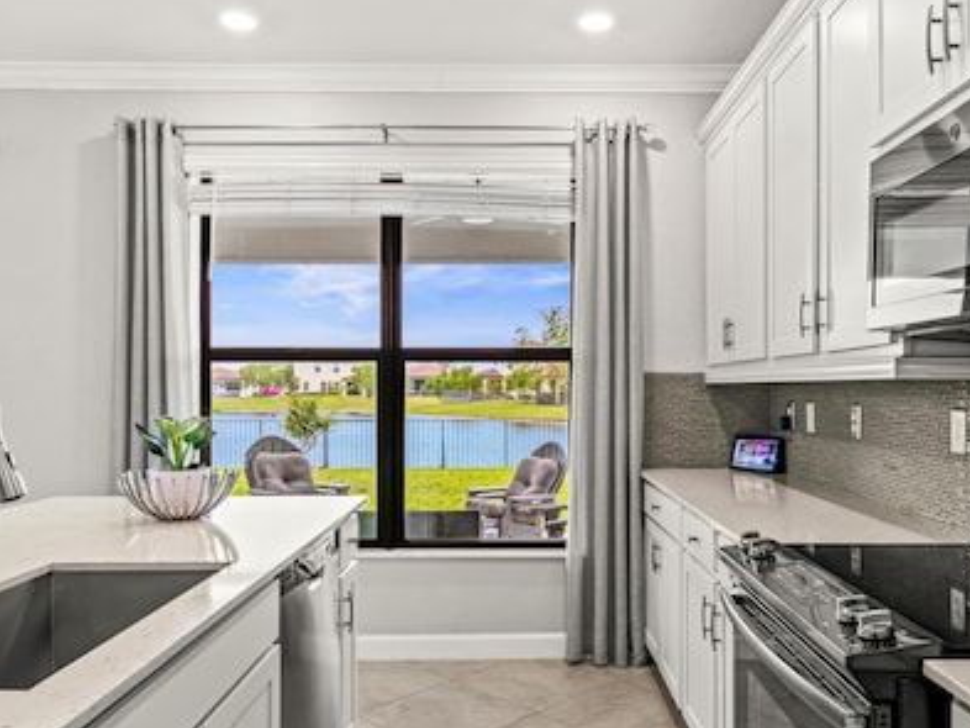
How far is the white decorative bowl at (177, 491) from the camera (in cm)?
248.2
